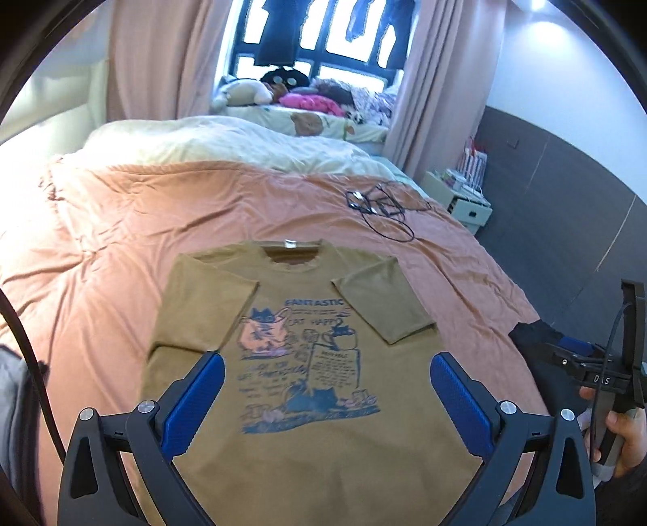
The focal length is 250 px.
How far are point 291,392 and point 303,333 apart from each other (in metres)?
0.11

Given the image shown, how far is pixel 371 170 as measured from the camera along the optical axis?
0.95 m

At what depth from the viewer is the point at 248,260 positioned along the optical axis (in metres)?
0.52

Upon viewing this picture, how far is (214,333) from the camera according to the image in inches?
14.89

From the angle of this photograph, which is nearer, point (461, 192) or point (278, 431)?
point (278, 431)

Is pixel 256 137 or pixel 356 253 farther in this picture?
pixel 256 137

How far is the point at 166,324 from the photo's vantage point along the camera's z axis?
1.197 ft

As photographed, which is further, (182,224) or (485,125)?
(485,125)

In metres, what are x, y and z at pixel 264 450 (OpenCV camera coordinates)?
(-0.077, 0.214, 0.263)

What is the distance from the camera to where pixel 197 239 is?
1.797ft

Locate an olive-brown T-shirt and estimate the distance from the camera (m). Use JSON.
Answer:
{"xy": [307, 436], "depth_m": 0.287}

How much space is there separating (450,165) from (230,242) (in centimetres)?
168.7

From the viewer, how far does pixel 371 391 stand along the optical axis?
0.35m

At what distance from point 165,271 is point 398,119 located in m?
1.53

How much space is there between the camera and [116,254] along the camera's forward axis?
1.487 feet

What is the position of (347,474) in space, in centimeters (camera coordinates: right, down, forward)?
(2.9, 24.1, 24.9)

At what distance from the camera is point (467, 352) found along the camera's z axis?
0.44 m

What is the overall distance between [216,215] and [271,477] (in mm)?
623
